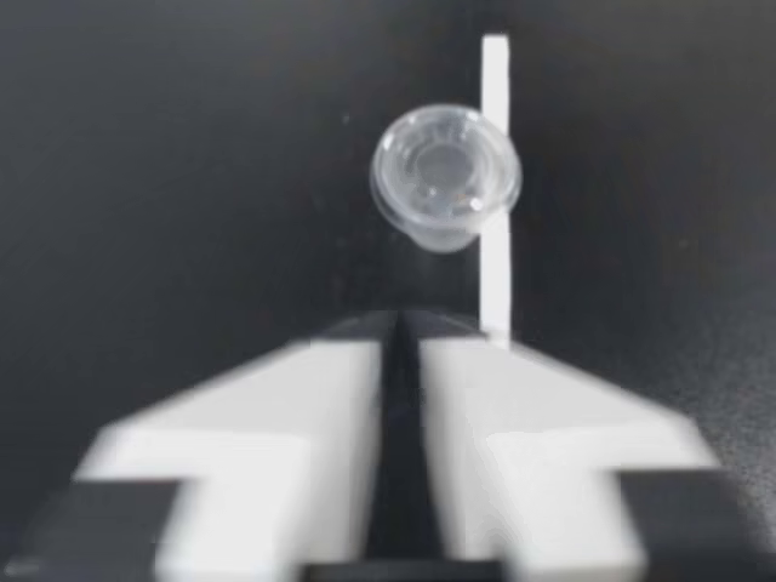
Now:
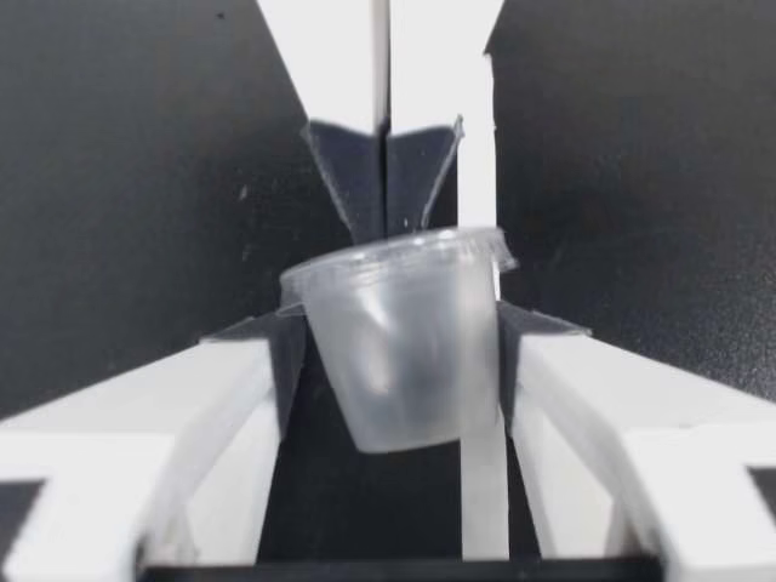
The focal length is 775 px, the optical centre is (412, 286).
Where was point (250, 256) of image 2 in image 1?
[352, 155]
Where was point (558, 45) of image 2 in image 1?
[549, 31]
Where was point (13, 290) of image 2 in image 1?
[206, 172]
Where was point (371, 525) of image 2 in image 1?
[426, 306]
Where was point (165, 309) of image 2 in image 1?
[300, 185]
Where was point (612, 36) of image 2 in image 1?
[584, 26]
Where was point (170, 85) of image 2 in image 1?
[298, 50]
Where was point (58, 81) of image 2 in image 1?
[226, 46]
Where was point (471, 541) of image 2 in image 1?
[484, 316]
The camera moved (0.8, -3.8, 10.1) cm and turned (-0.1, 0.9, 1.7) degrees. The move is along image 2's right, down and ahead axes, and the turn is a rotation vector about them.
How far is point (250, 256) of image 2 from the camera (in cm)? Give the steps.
Match in image 1: (352, 155)
Lens distortion: small
Without the rotation = (352, 155) rotated by (0.1, -0.9, -1.7) degrees = (336, 155)
Parallax in y = 155 − 256 = -101 px
Pixels from centre = 155 − 286 = -131 px
Depth = (focal length × move down − pixels from centre × move ahead) ÷ parallax = (775 × (-3.8) − (-131) × 10.1) ÷ (-101) = (-2945 − (-1323.1)) ÷ (-101) = -1621.9 ÷ (-101) = 16.1 cm
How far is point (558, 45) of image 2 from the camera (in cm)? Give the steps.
Match in image 1: (549, 31)
Lens distortion: small
Without the rotation = (549, 31) rotated by (0.1, -0.9, -1.7) degrees = (529, 26)
Parallax in x = 529 − 558 = -29 px
Pixels from centre = 529 − 412 = 117 px
Depth = (focal length × move right − pixels from centre × move ahead) ÷ parallax = (775 × 0.8 − 117 × 10.1) ÷ (-29) = (620 − 1181.7) ÷ (-29) = -561.7 ÷ (-29) = 19.4 cm
